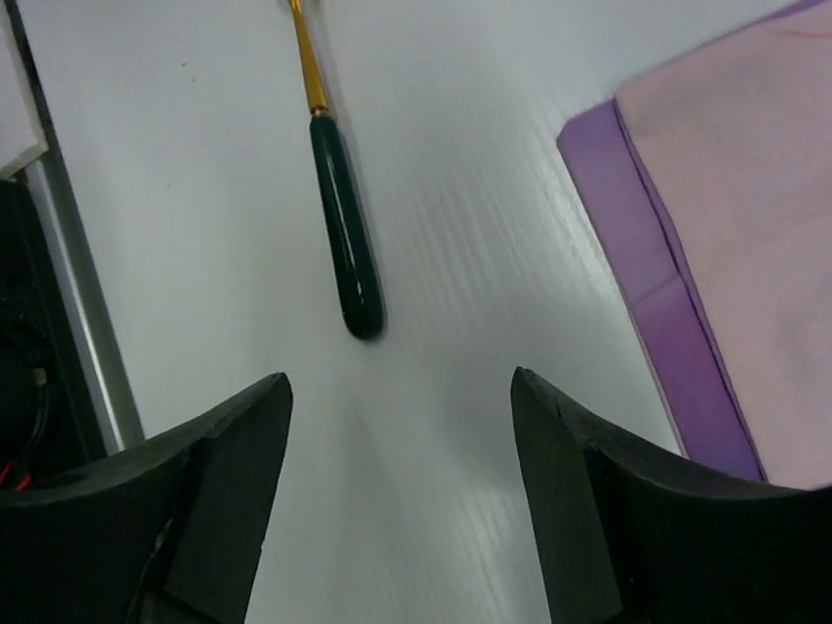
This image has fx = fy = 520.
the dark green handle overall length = 0.087 meters
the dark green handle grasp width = 0.013 meters
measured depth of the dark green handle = 0.188 meters
